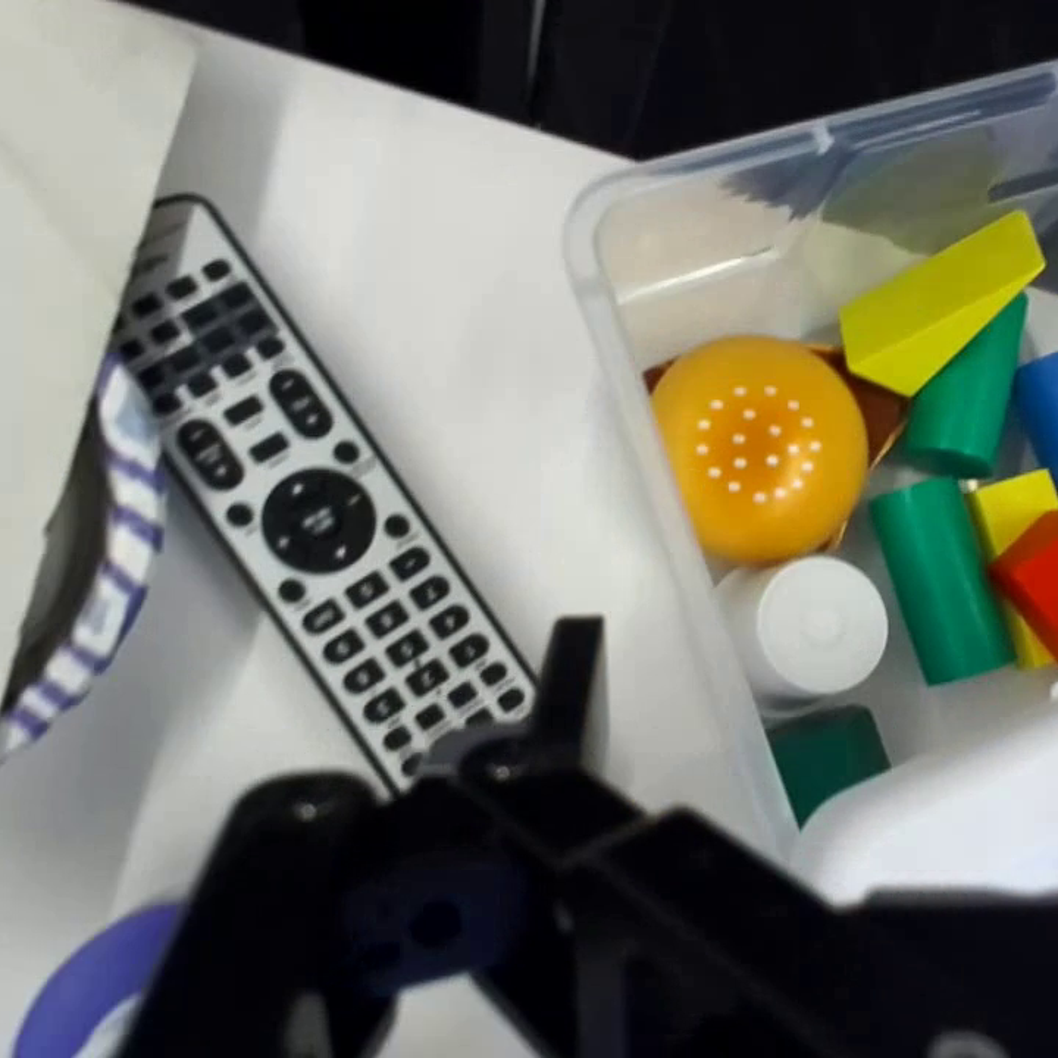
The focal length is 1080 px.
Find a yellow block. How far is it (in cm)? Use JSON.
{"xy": [913, 321], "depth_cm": 32.9}
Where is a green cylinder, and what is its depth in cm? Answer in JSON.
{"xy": [920, 516], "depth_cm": 32.3}
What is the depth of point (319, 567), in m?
0.29
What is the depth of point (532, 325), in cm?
33.5
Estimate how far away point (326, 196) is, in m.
0.33
